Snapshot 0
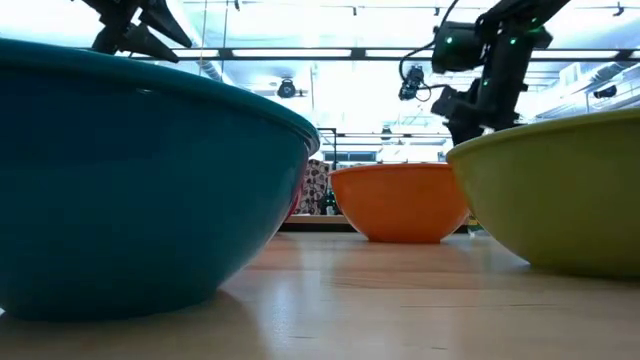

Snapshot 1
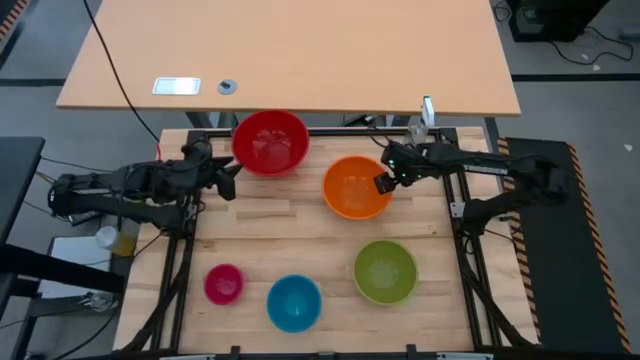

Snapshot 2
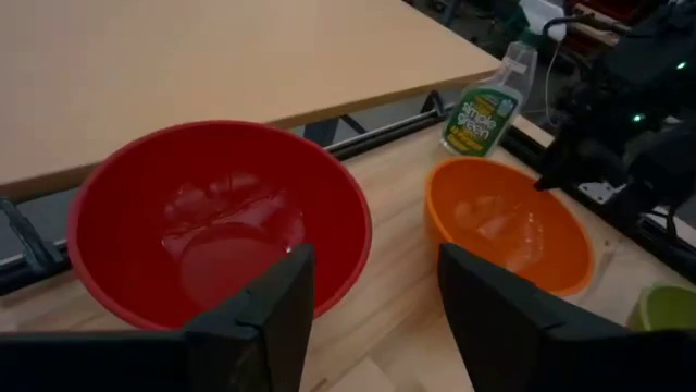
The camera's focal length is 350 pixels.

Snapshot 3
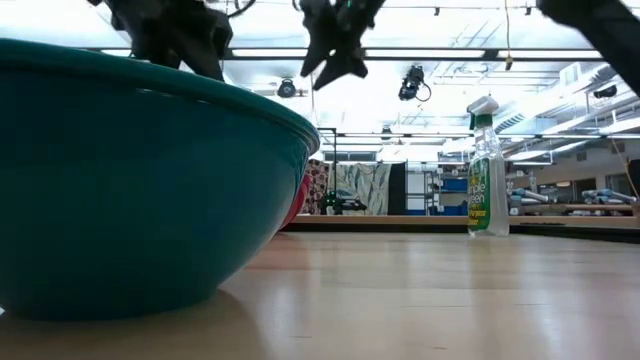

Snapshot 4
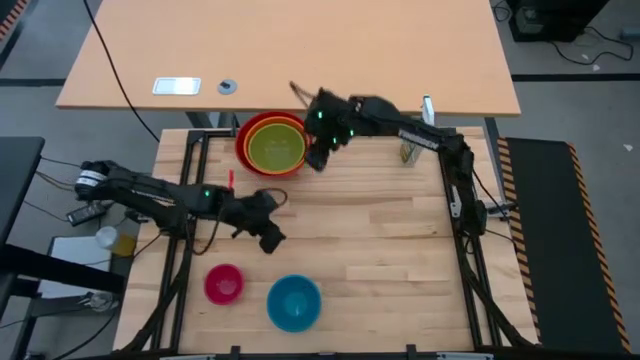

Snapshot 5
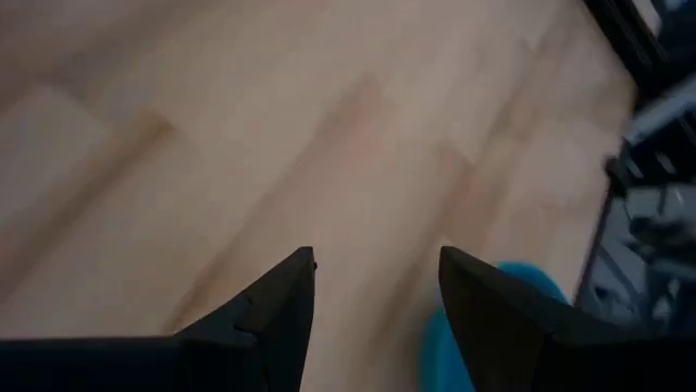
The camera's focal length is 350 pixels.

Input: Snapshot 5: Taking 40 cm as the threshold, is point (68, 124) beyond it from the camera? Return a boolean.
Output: False
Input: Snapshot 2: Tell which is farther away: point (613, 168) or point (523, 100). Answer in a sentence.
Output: For point (613, 168) versus point (523, 100), the deeper object is point (523, 100).
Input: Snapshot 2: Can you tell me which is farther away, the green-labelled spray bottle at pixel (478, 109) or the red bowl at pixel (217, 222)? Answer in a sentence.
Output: Seen from the camera, of the green-labelled spray bottle at pixel (478, 109) and the red bowl at pixel (217, 222) the further one is the green-labelled spray bottle.
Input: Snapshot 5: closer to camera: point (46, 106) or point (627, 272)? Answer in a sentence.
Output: Between point (46, 106) and point (627, 272), the one closer to the camera is point (46, 106).
